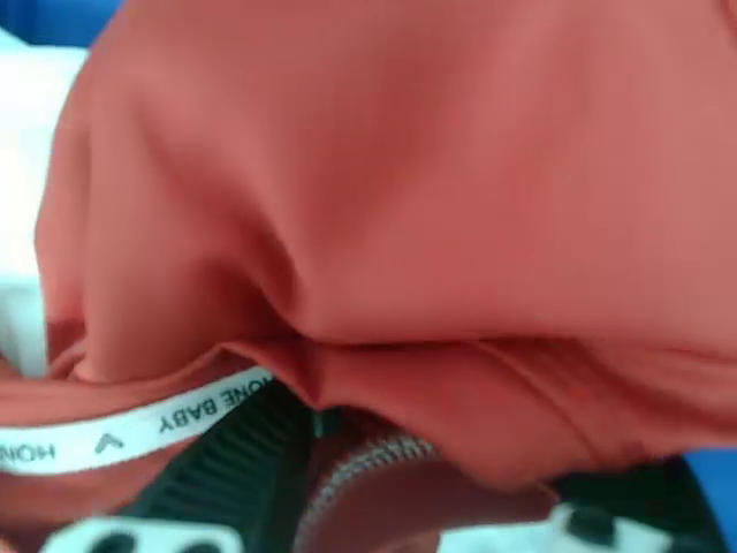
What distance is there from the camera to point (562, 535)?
7.6 cm

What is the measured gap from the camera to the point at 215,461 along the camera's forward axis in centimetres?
9.1

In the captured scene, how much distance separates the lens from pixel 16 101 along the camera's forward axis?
0.132m

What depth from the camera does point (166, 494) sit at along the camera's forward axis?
0.083m

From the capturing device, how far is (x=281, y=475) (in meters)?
0.091

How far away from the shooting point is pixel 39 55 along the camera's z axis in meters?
0.129

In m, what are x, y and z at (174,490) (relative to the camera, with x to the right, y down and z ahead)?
(-0.031, 0.034, 0.084)

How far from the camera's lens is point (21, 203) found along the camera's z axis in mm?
136

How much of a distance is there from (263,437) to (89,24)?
109 millimetres

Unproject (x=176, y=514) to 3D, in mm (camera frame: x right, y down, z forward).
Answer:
(-29, 36, 80)

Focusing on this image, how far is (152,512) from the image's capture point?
0.262 ft

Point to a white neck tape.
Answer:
[138,433]
